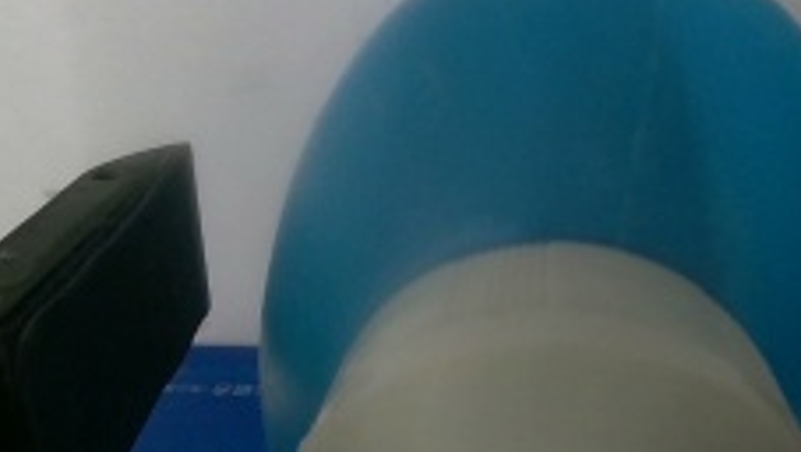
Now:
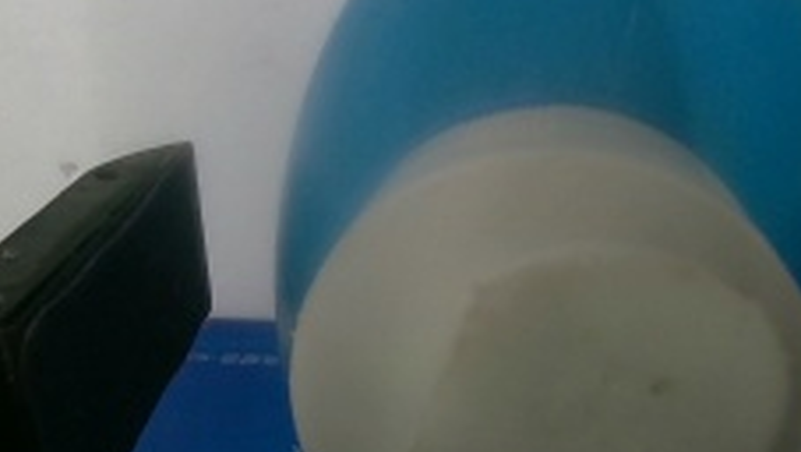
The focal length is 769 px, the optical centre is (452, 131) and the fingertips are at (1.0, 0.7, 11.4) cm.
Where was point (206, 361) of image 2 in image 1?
[195, 393]
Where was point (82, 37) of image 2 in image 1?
[65, 61]
